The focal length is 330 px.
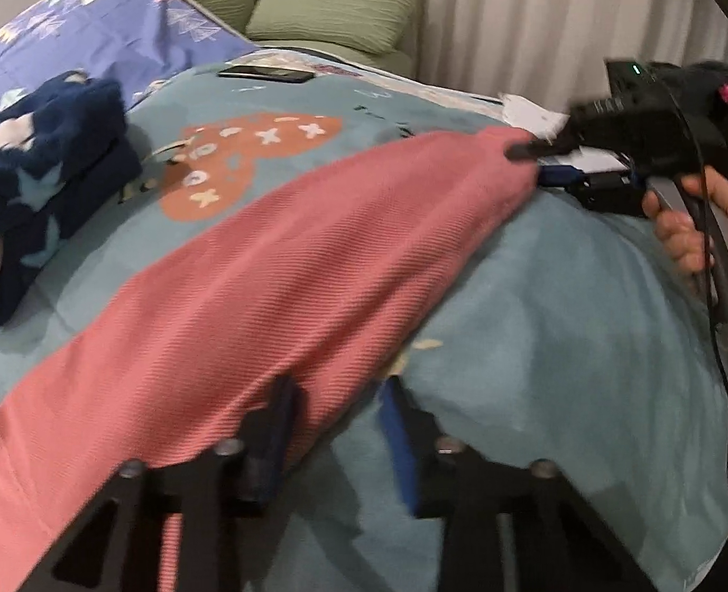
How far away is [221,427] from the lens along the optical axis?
4.07 inches

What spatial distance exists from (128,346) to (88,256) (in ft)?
0.329

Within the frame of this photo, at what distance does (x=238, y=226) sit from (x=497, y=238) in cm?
14.6

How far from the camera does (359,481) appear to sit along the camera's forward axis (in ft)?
0.352

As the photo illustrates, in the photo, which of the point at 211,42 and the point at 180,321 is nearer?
the point at 180,321

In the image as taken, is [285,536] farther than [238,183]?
No

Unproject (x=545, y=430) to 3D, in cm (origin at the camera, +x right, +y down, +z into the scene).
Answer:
(8.1, 5.7, 11.7)

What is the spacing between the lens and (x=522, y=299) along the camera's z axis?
0.500ft

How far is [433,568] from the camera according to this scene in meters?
0.088

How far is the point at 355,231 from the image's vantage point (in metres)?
0.151

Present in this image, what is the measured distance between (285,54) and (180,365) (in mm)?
677

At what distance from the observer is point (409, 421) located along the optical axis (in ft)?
0.299

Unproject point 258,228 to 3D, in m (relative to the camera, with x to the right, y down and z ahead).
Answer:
(-0.054, -0.035, 0.158)

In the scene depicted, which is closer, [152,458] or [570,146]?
[152,458]

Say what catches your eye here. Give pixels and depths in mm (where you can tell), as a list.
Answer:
- black phone [266, 73]: 399 mm
- pink ribbed knit garment [256, 266]: 135 mm
- teal fleece blanket [535, 299]: 154 mm
- purple patterned bedsheet [103, 28]

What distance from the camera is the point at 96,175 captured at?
0.147 meters

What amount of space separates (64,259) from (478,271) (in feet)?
0.884

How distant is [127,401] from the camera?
0.097 meters
